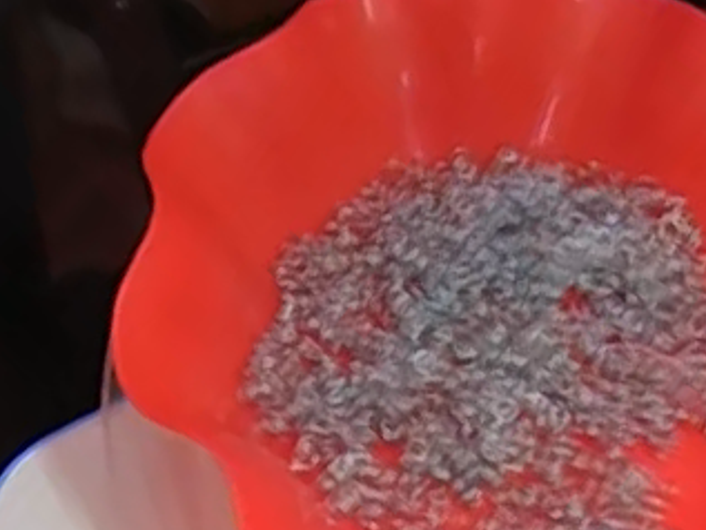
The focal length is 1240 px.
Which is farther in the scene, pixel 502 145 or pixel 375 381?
pixel 502 145

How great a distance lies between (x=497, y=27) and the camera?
1.344 ft

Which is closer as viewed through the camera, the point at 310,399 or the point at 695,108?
the point at 310,399

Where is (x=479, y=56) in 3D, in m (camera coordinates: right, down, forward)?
(0.041, -0.068, 0.415)

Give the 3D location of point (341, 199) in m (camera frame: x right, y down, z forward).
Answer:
(-0.004, -0.021, 0.406)

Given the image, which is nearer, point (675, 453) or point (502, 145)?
point (675, 453)

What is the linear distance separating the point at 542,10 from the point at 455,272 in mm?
88

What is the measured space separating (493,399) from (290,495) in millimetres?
75

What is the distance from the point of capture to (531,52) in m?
0.410

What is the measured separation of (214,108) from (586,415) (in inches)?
5.73

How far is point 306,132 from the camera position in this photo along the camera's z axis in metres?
0.394

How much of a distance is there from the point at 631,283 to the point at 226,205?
0.131 meters

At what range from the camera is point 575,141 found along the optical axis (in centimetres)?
41.7

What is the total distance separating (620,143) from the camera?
1.361ft

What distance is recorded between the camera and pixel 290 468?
34.6cm

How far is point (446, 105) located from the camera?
41.7cm

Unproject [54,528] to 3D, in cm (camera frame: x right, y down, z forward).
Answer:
(-8.6, 7.6, 35.2)

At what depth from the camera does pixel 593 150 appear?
0.417 meters

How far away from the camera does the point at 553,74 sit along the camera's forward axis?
0.410 metres

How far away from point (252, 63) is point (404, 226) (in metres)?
0.074

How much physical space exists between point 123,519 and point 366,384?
82 mm
